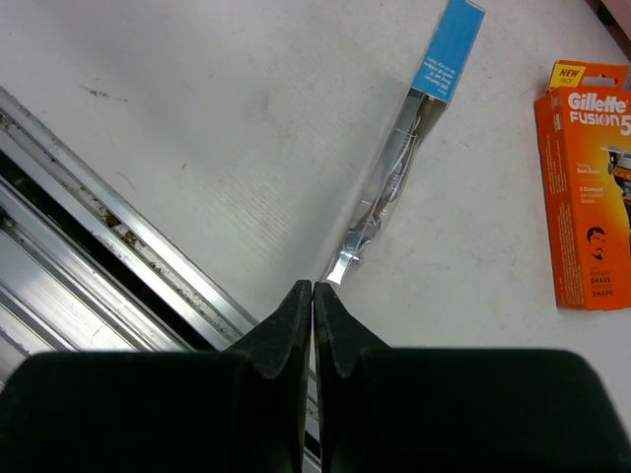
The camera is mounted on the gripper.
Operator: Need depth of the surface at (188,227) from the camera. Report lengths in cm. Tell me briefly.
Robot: Estimated at 25 cm.
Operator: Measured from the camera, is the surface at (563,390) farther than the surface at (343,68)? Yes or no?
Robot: No
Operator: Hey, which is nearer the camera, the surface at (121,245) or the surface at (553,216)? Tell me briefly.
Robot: The surface at (121,245), it seems.
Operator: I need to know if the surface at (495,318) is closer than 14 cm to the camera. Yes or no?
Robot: No
